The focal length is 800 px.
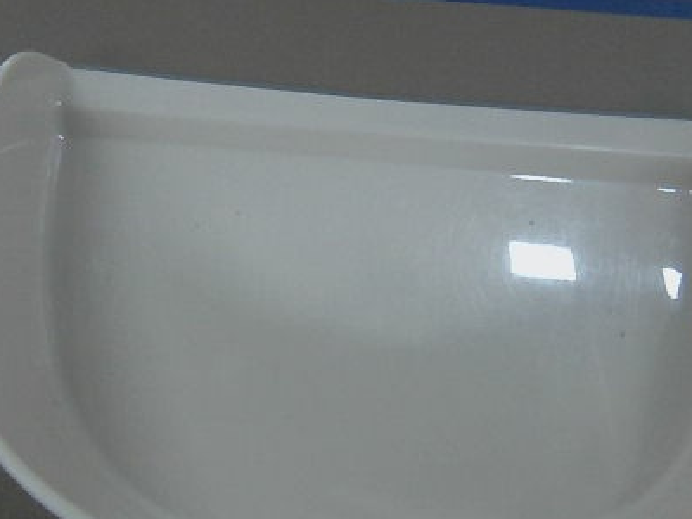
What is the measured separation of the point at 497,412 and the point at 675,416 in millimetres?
51

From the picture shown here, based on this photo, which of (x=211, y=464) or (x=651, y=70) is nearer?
(x=211, y=464)

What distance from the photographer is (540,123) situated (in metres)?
0.268

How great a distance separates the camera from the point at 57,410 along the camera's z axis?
21.6 cm

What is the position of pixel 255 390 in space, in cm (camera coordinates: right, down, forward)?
(-2.6, 3.7, 22.5)

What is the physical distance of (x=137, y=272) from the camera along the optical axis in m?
0.238

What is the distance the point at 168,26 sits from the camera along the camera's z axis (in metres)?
0.281

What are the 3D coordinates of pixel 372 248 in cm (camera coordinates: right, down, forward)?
(0.8, -0.3, 24.8)

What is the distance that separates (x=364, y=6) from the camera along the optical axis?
0.291 m

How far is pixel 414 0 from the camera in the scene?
294mm

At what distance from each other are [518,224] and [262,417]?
0.330 feet

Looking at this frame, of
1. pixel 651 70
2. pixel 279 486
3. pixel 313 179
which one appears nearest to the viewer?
pixel 279 486

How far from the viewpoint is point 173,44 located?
0.278 meters

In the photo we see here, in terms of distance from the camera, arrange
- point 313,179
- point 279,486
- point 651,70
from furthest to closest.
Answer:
point 651,70 → point 313,179 → point 279,486

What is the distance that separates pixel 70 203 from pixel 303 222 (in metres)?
0.072

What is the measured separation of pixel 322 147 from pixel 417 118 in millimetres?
33

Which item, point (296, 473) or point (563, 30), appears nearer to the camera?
point (296, 473)

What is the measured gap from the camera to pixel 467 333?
23.8cm

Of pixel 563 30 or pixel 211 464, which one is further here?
pixel 563 30

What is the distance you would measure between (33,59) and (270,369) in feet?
0.412

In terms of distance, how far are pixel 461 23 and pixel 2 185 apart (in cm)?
16.5

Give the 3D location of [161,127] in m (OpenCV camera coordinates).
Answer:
(-0.060, -0.043, 0.260)

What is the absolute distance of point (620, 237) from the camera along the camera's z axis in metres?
0.255
